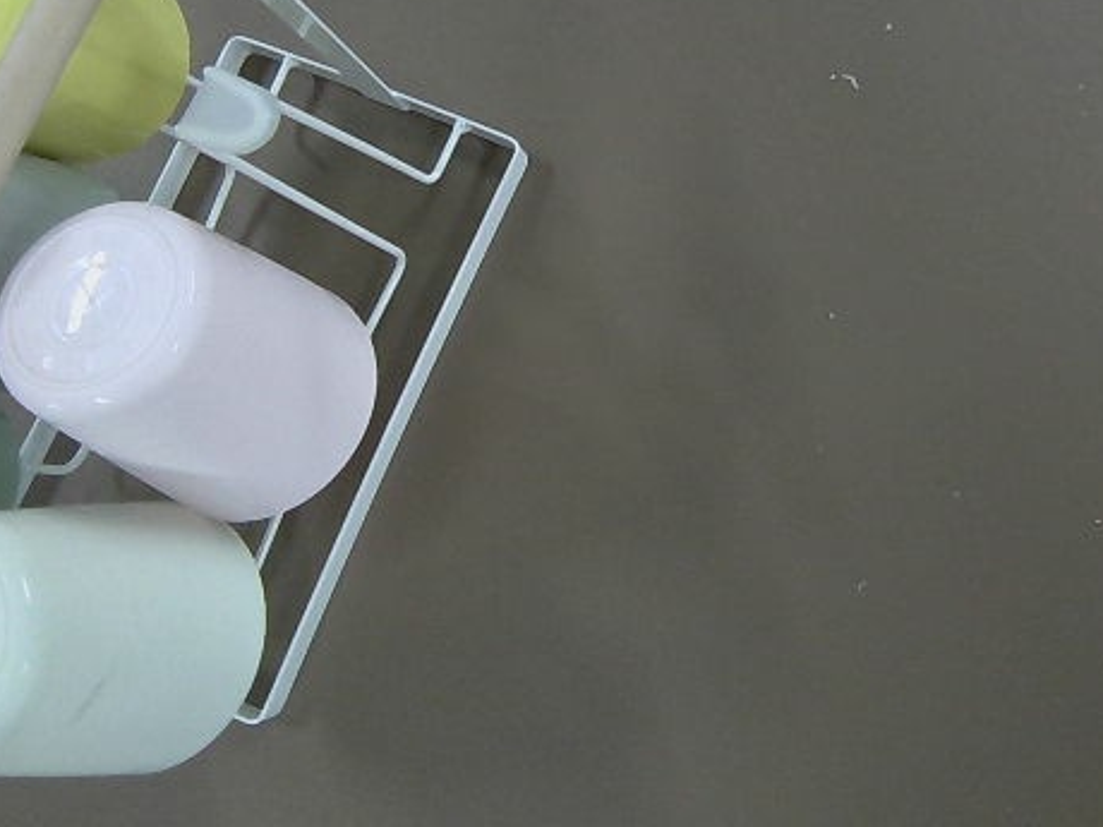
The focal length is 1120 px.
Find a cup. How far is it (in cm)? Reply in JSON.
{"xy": [188, 358], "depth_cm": 26.9}
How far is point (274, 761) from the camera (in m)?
0.397
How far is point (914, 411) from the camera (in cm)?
39.9
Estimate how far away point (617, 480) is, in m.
0.405
